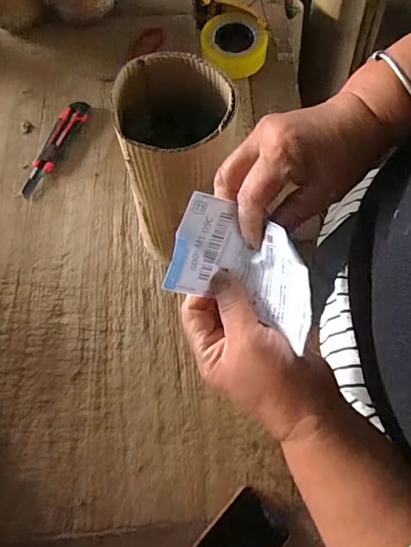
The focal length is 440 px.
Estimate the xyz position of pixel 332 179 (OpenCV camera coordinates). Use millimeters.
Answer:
(86, -64, 285)

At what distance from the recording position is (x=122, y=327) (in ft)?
2.133

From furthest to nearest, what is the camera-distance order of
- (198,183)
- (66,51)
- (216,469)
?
(66,51), (216,469), (198,183)

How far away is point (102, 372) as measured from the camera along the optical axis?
0.642 metres

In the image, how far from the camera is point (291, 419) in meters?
0.291

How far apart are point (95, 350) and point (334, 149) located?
478 mm

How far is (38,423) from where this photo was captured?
2.057 ft

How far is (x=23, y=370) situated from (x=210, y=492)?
0.289 metres

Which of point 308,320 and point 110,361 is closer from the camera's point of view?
point 308,320

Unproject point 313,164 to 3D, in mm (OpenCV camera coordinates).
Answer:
(70, -71, 273)

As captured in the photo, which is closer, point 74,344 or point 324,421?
point 324,421

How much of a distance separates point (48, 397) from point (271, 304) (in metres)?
0.428

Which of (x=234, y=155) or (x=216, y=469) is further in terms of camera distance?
(x=216, y=469)

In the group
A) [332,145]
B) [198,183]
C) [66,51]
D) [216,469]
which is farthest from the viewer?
[66,51]

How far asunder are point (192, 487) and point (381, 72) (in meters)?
0.537

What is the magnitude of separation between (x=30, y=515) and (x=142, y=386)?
0.605ft

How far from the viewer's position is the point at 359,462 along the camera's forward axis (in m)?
0.283

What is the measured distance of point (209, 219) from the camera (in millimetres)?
311

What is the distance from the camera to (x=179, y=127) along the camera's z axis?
0.467 m

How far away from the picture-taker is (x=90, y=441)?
0.624 meters

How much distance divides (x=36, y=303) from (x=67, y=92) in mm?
360

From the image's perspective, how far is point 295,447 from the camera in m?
0.293

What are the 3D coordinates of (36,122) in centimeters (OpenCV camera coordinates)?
(-28.6, -25.7, 71.6)
